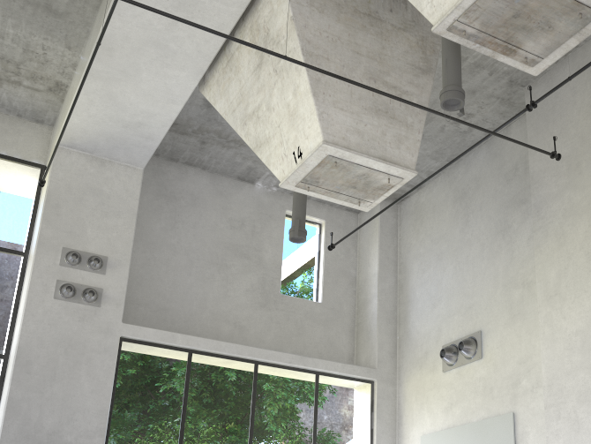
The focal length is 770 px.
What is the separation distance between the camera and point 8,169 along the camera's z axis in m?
28.3

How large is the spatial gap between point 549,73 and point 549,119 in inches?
29.1

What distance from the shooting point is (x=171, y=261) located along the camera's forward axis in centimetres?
1363

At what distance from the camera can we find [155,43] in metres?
10.3

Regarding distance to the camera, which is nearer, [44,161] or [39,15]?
[39,15]

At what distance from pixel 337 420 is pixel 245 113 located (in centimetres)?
3254

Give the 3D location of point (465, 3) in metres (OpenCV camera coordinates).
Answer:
(1.40, -1.79, 6.46)

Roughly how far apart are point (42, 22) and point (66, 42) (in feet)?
1.51

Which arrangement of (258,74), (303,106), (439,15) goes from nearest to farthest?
(439,15) → (303,106) → (258,74)

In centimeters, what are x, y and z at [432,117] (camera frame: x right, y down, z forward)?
(222, -168, 1261)

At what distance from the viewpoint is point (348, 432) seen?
40.4 metres

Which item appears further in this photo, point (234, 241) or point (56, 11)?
point (234, 241)

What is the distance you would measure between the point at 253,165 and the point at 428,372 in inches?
193

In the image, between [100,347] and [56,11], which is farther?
[100,347]

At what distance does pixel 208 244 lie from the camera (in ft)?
46.1

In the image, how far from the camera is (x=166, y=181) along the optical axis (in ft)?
46.5

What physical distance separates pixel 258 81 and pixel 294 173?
4.64 ft

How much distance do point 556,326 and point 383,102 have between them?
146 inches

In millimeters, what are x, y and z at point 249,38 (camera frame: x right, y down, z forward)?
(-553, -2222, 9751)

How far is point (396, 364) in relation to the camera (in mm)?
13908

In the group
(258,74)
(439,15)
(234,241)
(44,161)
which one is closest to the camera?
(439,15)

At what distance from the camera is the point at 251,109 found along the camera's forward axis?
32.1ft

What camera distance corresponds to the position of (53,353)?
11.4 m
